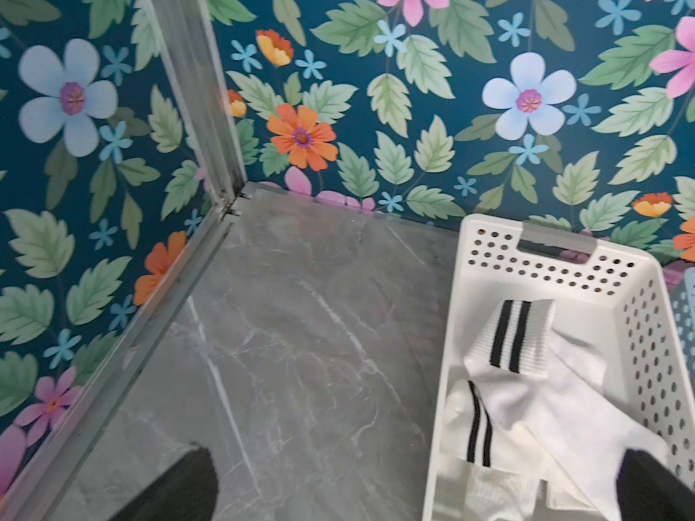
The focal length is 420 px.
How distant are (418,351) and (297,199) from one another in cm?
24.5

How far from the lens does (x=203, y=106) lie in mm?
506

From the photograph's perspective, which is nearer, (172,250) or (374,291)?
(374,291)

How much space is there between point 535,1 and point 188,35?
339mm

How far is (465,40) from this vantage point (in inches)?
14.57

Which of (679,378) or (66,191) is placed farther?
(66,191)

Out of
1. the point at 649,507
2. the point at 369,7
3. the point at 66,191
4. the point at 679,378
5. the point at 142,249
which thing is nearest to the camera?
the point at 649,507

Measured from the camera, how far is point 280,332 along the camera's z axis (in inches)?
17.69

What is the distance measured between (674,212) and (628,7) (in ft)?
0.764

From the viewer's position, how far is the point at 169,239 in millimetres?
546

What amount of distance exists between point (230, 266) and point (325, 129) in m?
0.180

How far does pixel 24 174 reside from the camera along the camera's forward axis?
368 mm

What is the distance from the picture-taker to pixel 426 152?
47.2cm

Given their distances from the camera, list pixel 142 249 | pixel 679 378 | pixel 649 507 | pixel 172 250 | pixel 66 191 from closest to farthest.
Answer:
pixel 649 507
pixel 679 378
pixel 66 191
pixel 142 249
pixel 172 250

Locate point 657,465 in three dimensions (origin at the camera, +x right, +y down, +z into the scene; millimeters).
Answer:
(68, 43, 83)

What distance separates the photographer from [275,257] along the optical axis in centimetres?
50.5

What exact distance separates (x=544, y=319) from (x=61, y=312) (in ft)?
1.437

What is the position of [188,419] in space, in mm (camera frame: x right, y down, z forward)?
(-132, 128, 405)

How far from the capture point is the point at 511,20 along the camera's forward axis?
1.124ft

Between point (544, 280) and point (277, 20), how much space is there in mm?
382

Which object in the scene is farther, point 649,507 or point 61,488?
point 61,488

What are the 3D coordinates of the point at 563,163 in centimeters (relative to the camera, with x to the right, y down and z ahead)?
(23.8, -10.0, 42.3)

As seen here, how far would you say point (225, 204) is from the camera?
0.580 m
